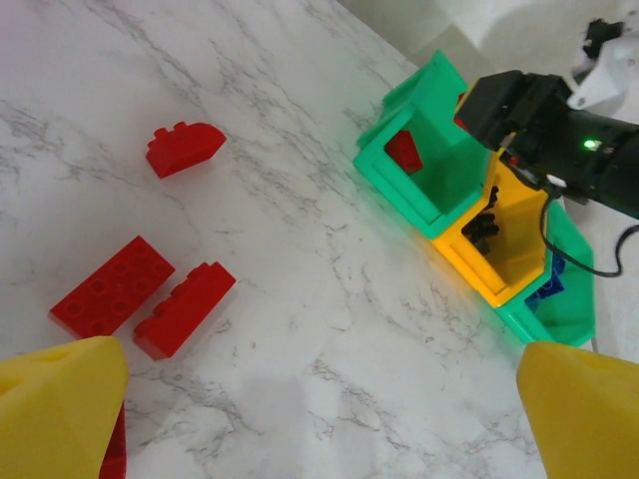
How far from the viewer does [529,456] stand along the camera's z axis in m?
0.447

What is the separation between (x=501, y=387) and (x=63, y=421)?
0.485 metres

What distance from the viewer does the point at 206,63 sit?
0.336m

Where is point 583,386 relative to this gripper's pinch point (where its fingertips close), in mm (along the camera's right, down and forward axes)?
(52, 0, -18)

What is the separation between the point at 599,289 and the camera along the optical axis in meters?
0.705

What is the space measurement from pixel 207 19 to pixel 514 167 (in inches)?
11.81

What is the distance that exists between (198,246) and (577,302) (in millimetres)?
486

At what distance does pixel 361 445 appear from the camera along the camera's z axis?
31.6cm

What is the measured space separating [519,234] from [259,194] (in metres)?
0.348

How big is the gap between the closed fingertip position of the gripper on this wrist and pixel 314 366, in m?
0.228

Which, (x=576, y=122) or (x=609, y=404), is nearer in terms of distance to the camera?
(x=609, y=404)

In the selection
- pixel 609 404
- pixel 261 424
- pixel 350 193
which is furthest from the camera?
pixel 350 193

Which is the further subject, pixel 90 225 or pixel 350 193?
pixel 350 193

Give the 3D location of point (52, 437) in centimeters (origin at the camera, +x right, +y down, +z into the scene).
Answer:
(-4.7, 3.5, 6.8)

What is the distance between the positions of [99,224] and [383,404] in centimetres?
26.8

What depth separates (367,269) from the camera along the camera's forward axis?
37.9 centimetres

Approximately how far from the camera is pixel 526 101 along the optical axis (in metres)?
0.296

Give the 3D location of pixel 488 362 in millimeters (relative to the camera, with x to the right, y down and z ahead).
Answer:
(199, 146, 453)

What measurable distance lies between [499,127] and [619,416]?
11.32 inches

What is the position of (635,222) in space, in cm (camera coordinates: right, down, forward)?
(57.3, -2.9, 69.8)

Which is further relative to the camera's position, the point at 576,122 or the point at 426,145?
the point at 426,145

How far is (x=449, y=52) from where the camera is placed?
56.7 centimetres

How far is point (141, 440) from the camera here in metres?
0.226

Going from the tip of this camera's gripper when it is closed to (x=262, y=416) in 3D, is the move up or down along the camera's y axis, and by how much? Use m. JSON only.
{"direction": "down", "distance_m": 0.096}

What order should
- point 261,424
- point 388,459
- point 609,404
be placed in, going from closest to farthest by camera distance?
point 609,404
point 261,424
point 388,459

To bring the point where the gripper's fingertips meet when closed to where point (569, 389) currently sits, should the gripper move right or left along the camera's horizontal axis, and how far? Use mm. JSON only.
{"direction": "right", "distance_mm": 52}

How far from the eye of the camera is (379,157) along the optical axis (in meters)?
0.374
